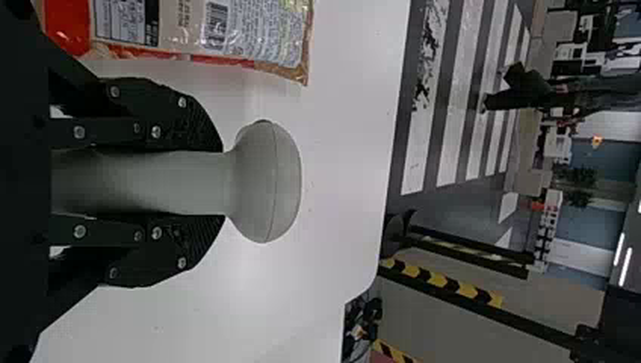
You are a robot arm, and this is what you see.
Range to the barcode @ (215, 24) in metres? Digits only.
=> 0.24
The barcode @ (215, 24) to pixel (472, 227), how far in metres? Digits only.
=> 4.79
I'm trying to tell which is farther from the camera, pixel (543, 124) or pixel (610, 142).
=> pixel (610, 142)
